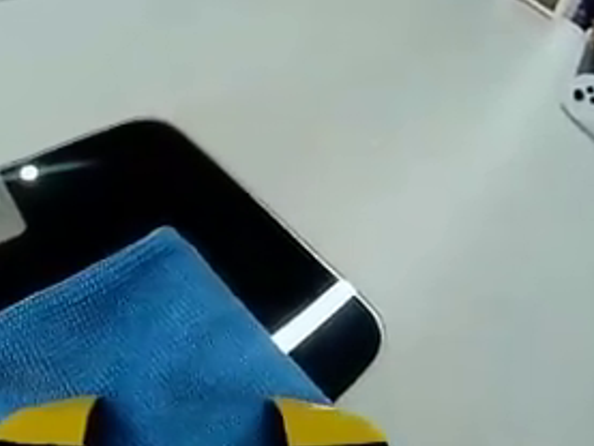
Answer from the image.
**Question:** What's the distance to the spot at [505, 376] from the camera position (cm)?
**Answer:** 19 centimeters.

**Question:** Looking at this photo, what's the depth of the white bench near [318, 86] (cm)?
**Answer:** 30 centimeters.

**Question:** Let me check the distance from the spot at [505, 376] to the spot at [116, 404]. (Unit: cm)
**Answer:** 17 centimeters.

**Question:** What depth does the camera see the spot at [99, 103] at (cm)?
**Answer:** 22 centimeters.

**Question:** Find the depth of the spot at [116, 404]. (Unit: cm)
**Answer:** 11 centimeters.

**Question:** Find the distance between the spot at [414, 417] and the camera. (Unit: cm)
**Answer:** 16 centimeters.

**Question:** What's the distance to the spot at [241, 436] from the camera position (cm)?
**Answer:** 11 centimeters.

